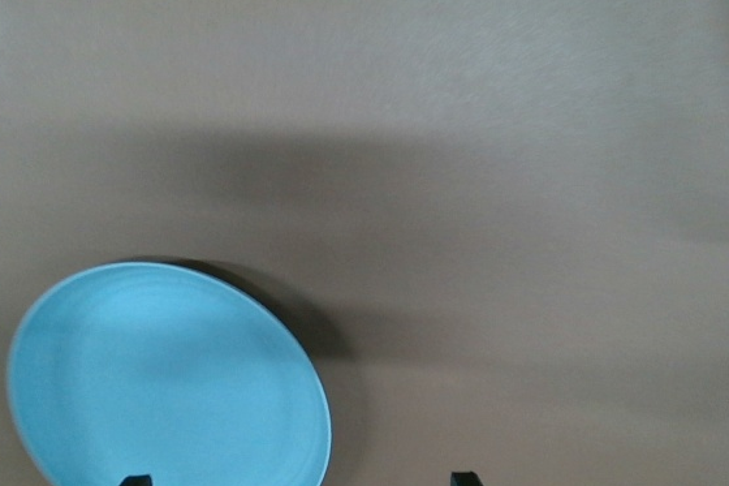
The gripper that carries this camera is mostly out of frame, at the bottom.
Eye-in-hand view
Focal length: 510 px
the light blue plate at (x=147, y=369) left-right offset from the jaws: 10.8 cm left
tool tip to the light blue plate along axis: 15.6 cm
